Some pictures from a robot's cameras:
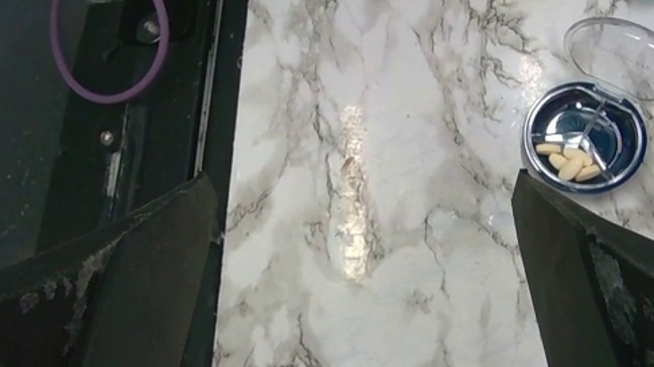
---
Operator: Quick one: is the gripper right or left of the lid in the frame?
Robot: Left.
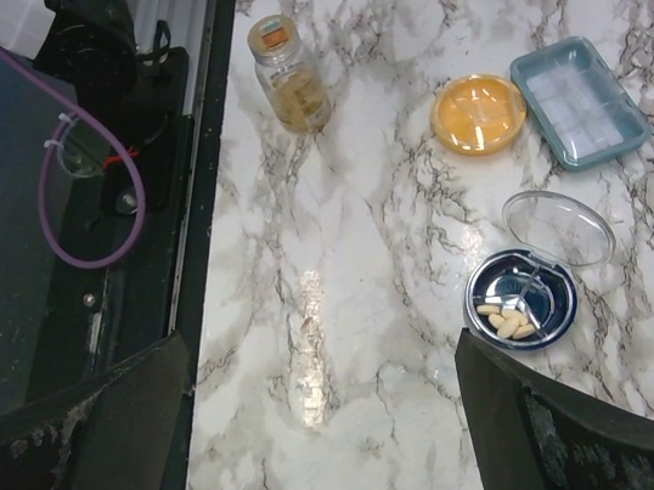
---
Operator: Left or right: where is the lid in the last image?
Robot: Right.
